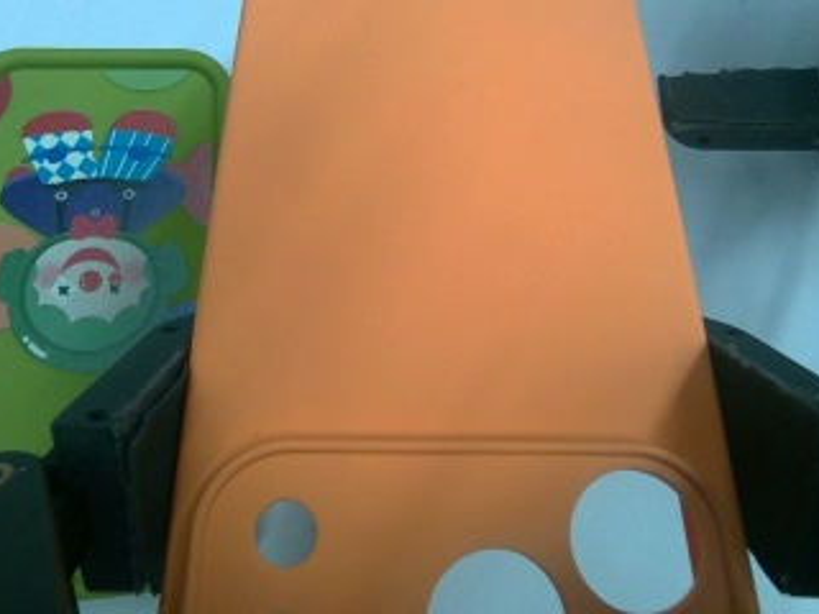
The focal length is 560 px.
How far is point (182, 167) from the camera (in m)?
0.16
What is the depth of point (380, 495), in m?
0.07
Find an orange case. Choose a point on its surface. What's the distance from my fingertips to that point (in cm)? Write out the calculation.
Where the fingertips would meet: at (439, 344), depth ≈ 11.4 cm
Orange case: at (449, 351), depth ≈ 7.3 cm
Ahead = object depth - fingertip depth = 7.3 - 11.4 = -4.1 cm
Right of the fingertips ≈ -0.2 cm
Down from the fingertips ≈ -0.2 cm
Total distance = sqrt(ahead^2 + right^2 + down^2) = sqrt((-4.1)^2 + (-0.2)^2 + (-0.2)^2) = 4.1 cm
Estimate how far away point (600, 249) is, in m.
0.08
